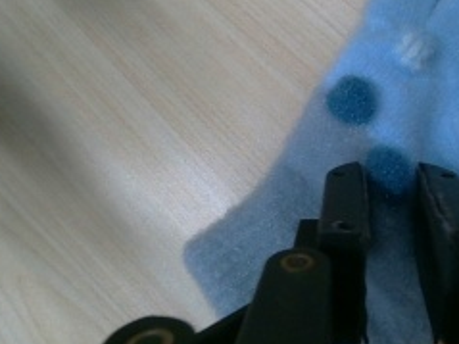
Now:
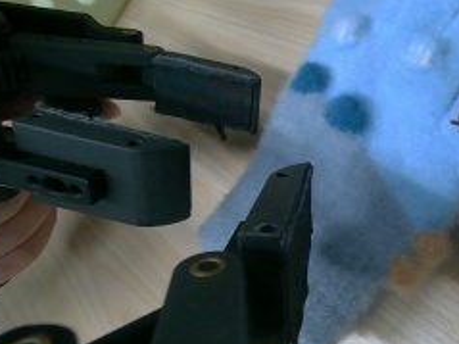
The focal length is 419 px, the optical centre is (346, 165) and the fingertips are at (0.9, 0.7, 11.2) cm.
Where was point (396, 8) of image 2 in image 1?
out of view
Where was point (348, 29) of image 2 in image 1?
[418, 54]
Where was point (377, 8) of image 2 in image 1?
[448, 37]
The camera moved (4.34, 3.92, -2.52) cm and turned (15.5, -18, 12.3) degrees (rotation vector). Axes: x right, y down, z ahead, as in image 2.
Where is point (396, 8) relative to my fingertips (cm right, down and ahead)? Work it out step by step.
Same point in image 1: out of view, so can't triangulate
Depth by eye ≈ 14.3 cm
Right of the camera = (x − centre x) × depth / focal length = (396 − 346) × 14.3 / 419 = 1.7 cm
Down from the camera = (y − centre y) × depth / focal length = (8 − 165) × 14.3 / 419 = -5.4 cm
Offset = (right, down, depth) − fingertips = (1.7, -5.4, 14.3) − (0.9, 0.7, 11.2) = (0.8, -6.1, 3.1) cm
Would closing now pinch that exact spot? no
